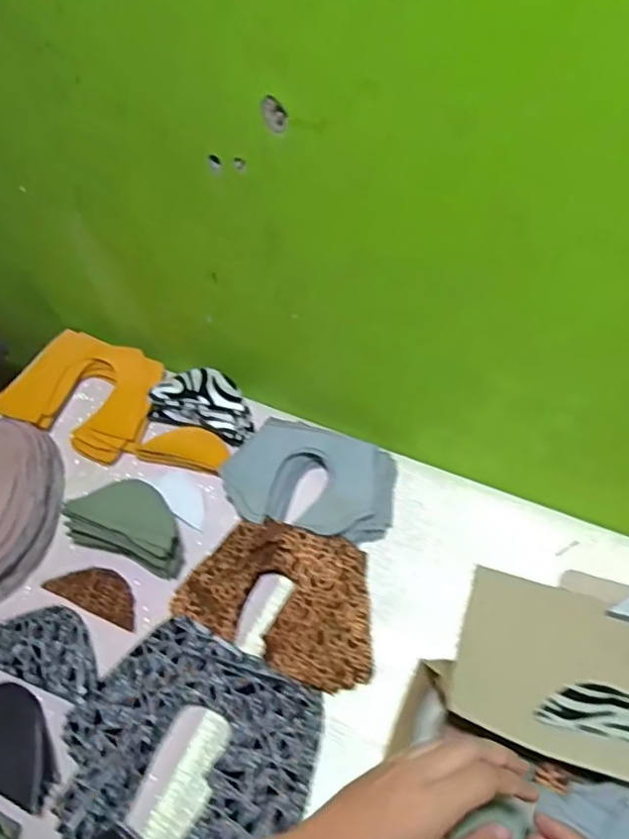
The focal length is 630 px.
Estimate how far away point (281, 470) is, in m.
0.63
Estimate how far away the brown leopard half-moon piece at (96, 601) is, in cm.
62.4
